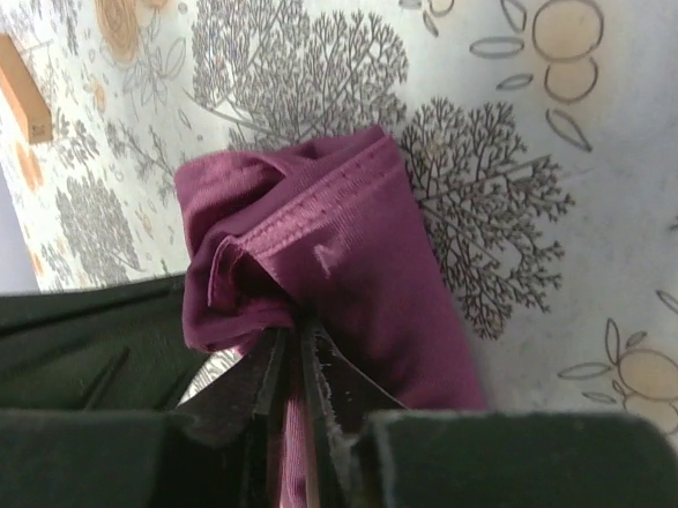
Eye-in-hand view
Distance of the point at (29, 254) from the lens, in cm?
52.6 centimeters

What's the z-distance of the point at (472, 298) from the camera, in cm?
11.2 centimeters

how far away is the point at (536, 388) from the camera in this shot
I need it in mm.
107 millimeters

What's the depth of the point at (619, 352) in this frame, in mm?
93 millimeters

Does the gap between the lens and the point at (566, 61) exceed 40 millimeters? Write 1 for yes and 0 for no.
1

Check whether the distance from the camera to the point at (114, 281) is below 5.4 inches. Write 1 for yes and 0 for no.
0

